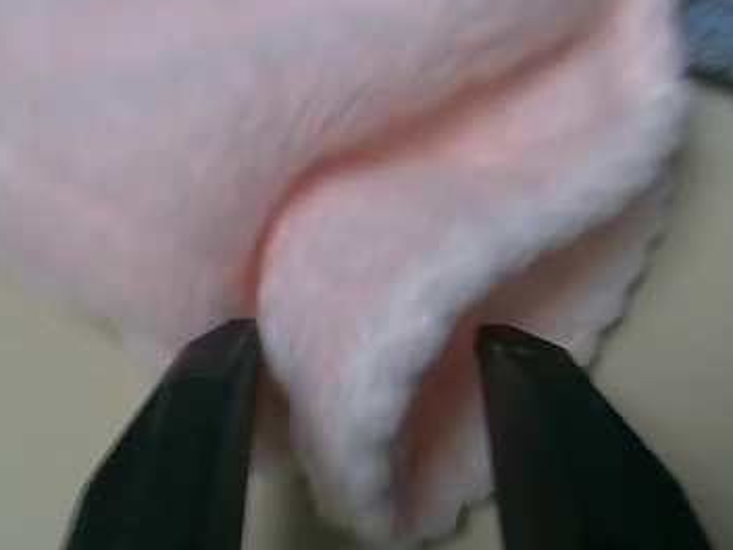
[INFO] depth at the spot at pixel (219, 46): 13.6cm
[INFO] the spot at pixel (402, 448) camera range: 11.6cm
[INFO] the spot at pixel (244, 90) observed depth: 12.9cm
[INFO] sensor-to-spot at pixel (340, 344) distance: 11.0cm
